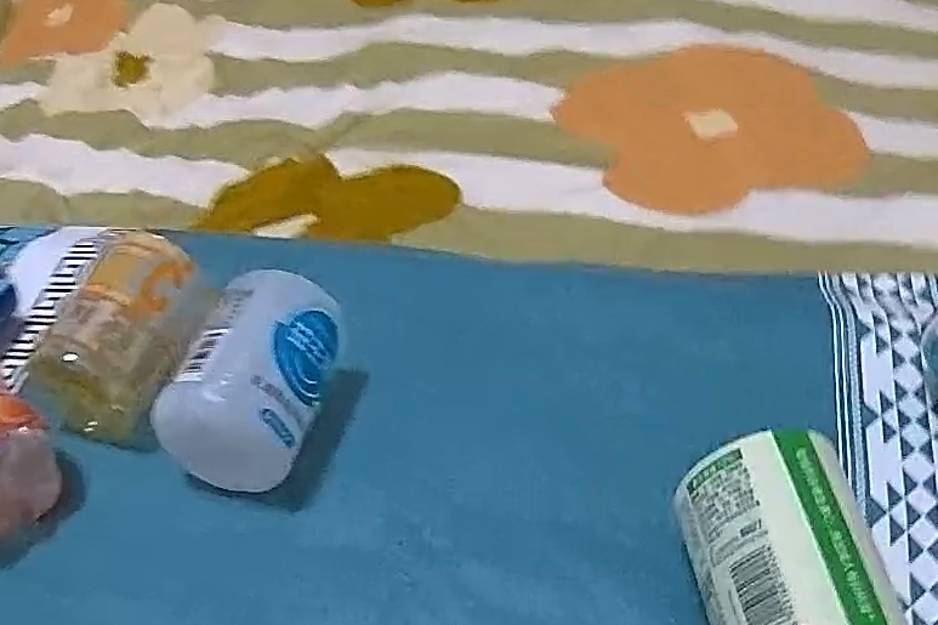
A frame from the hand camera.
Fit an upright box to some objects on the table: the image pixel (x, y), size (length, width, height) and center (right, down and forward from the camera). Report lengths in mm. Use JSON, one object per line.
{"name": "white plastic bottle", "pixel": [238, 413], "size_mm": [78, 54, 60], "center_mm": [-81, 33, 356]}

